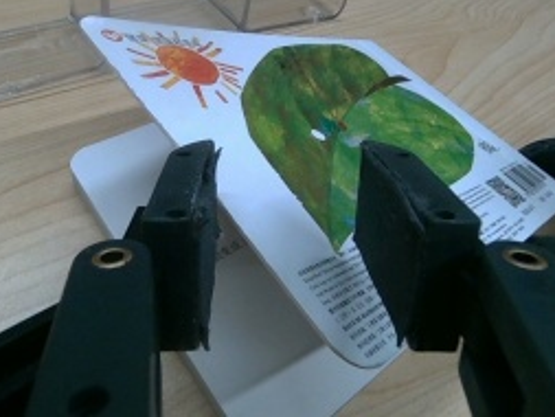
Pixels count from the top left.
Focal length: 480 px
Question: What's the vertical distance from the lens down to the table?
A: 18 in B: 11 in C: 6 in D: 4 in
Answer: C: 6 in

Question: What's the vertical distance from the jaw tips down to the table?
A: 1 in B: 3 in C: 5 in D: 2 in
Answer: B: 3 in

